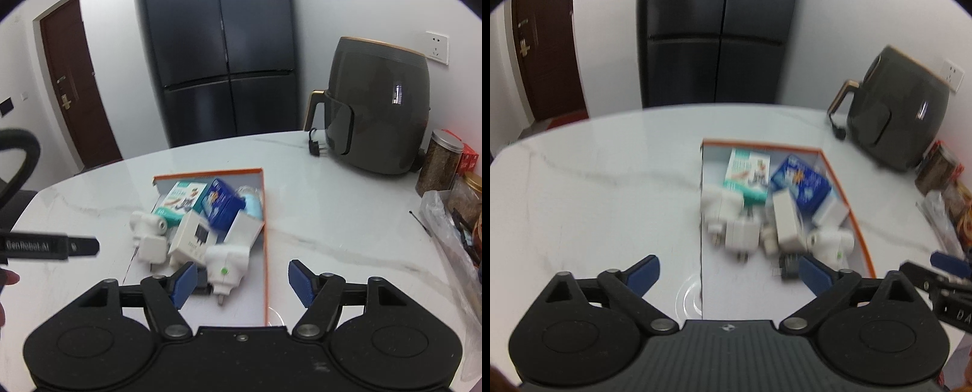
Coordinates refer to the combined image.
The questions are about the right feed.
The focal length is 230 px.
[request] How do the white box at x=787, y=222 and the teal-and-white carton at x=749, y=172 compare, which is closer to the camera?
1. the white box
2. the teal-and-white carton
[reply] 1
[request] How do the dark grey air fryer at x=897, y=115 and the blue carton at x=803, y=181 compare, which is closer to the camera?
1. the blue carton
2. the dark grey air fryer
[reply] 1
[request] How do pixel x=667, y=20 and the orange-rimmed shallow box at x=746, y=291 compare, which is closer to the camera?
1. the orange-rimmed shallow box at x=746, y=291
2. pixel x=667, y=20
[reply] 1
